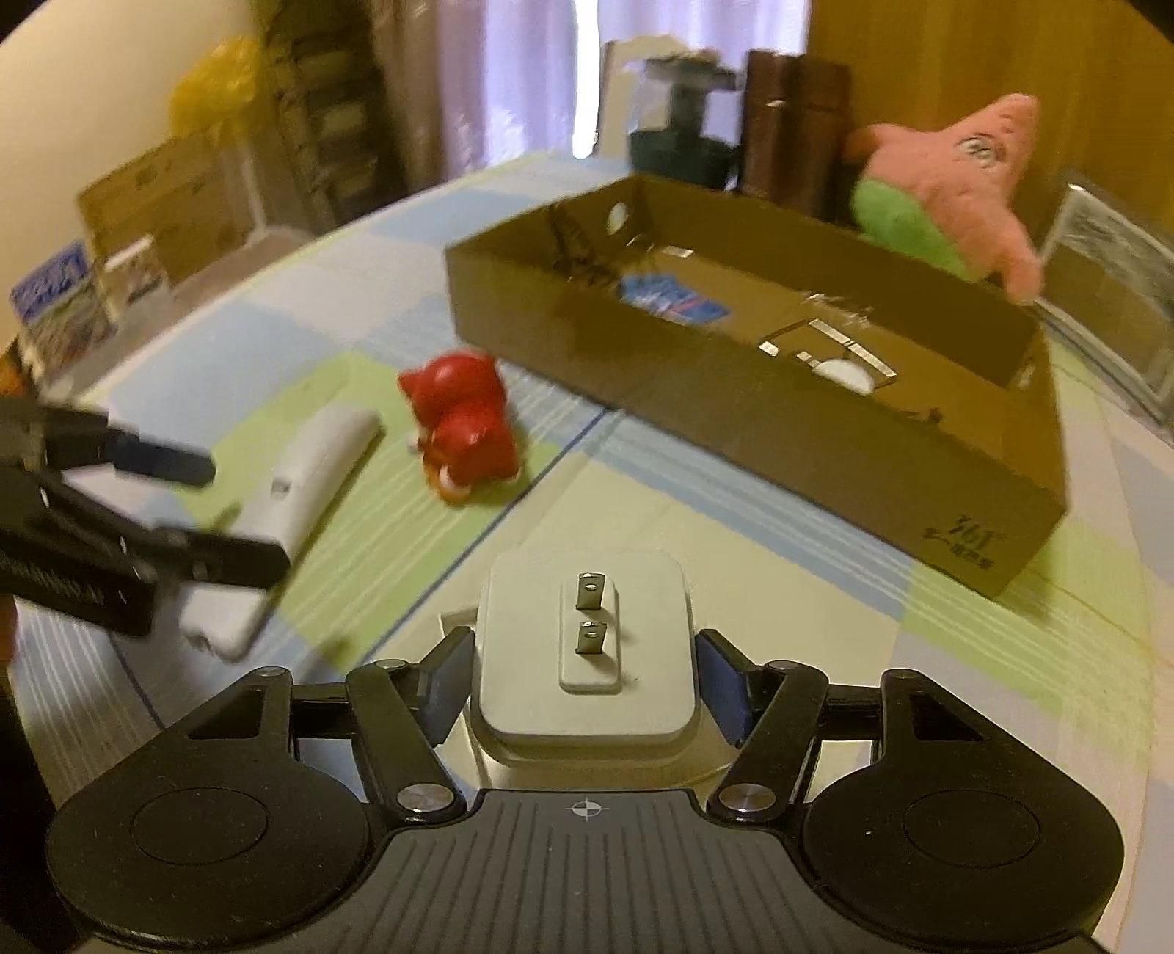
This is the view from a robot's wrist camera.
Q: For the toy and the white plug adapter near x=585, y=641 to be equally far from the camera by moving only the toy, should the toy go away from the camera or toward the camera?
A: Toward the camera
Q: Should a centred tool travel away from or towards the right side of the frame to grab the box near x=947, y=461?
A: Towards
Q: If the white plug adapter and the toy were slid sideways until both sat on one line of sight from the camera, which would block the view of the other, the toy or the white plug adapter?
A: The white plug adapter
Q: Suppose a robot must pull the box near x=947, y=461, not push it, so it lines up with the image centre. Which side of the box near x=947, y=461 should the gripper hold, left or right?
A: Left
